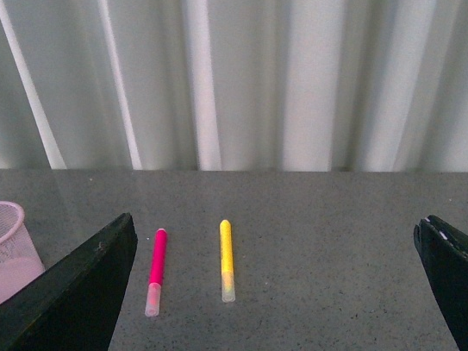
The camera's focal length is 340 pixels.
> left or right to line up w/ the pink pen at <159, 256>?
I'm going with left.
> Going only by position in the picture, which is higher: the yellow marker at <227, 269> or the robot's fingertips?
The robot's fingertips are higher in the picture.
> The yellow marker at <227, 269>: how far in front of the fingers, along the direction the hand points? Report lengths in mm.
224 millimeters from the fingertips.
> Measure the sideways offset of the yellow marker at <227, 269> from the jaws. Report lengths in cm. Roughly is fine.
That's 3 centimeters left.
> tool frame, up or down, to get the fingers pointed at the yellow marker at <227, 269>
Move the gripper down.
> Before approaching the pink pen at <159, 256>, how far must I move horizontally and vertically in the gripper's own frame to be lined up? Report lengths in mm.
Move the gripper 119 millimeters left and 281 millimeters down.
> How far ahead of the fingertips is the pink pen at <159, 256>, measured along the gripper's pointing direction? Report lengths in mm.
Around 244 millimeters to go.
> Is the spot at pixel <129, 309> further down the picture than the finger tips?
Yes.
